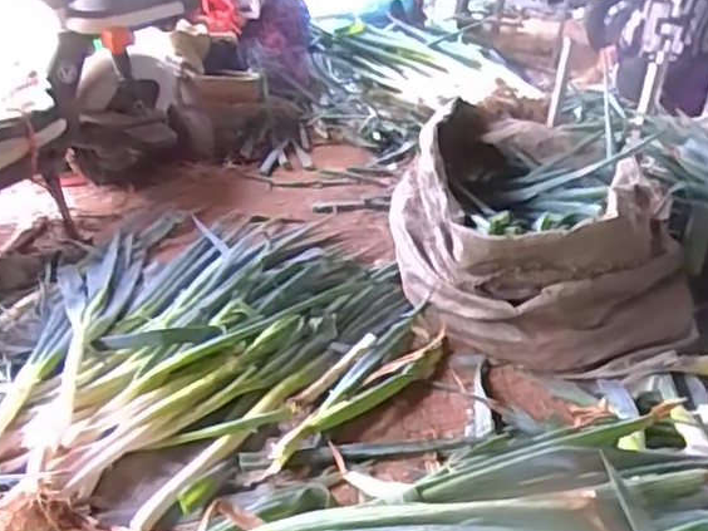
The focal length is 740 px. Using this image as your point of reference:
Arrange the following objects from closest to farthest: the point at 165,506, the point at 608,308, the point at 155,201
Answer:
the point at 165,506 < the point at 608,308 < the point at 155,201

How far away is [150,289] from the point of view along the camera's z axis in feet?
5.30

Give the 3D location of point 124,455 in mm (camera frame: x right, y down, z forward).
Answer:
(-365, 301, 1150)

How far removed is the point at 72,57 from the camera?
72.23 inches

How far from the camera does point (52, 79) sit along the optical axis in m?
1.72

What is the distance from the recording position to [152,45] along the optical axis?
213.2cm

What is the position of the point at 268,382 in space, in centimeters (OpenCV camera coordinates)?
(-16.0, 21.5, 134.8)

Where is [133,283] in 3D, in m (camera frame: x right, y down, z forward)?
(-0.496, 0.040, 1.637)

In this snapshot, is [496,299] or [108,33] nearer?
[496,299]

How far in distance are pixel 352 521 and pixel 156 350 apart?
62.4cm

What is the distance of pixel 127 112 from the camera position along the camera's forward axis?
1966 millimetres

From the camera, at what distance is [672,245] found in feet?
5.03

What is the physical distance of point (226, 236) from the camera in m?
1.84

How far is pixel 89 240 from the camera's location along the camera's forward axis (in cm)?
179.1

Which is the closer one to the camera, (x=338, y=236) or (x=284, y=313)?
(x=284, y=313)

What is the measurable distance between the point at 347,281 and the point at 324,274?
0.178 feet

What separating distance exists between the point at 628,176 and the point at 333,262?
65.4 cm

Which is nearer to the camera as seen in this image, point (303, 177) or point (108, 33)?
point (108, 33)

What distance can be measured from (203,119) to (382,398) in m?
1.29

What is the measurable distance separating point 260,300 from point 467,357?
0.44 meters

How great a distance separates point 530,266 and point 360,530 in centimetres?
68.7

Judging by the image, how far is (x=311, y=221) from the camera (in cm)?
201.1

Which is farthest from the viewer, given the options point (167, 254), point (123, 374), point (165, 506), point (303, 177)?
point (303, 177)
